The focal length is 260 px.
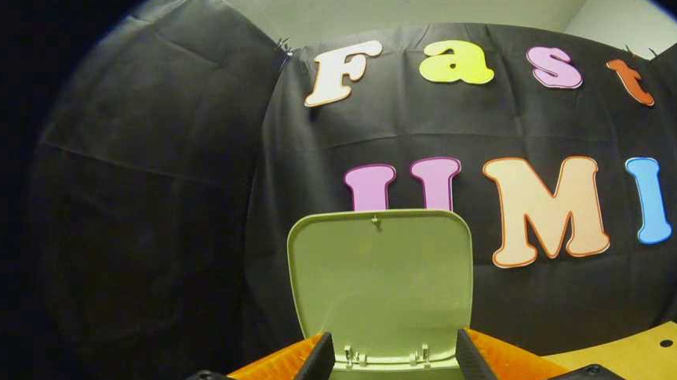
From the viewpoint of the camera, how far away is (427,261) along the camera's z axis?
233mm

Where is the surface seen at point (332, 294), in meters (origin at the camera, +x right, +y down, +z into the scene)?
(-0.011, 0.128, 0.254)

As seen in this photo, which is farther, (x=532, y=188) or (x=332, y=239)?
(x=532, y=188)

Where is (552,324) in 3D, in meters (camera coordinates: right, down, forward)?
(0.549, 0.399, 0.384)

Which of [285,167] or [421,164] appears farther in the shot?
[285,167]

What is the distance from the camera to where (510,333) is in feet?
1.448

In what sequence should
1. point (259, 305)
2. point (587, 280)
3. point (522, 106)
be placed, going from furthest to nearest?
1. point (259, 305)
2. point (522, 106)
3. point (587, 280)

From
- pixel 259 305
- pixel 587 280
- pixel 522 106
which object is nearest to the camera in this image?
pixel 587 280

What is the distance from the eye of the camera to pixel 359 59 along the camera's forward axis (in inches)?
31.16

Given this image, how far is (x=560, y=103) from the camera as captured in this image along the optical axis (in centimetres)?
48.4

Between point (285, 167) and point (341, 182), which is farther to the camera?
point (285, 167)

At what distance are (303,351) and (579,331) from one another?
777 mm

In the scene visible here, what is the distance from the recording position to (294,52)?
3.120ft

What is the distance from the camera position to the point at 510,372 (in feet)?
0.194

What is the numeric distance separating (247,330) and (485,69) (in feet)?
4.028

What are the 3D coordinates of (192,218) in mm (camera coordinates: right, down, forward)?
(-383, 65, 567)

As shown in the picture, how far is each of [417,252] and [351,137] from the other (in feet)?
1.840

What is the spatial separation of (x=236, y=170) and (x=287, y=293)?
469 millimetres

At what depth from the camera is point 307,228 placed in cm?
25.8

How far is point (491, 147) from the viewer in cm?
55.6

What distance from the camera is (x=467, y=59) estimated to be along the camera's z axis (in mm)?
635

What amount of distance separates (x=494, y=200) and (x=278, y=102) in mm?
816

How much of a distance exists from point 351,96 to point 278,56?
460mm
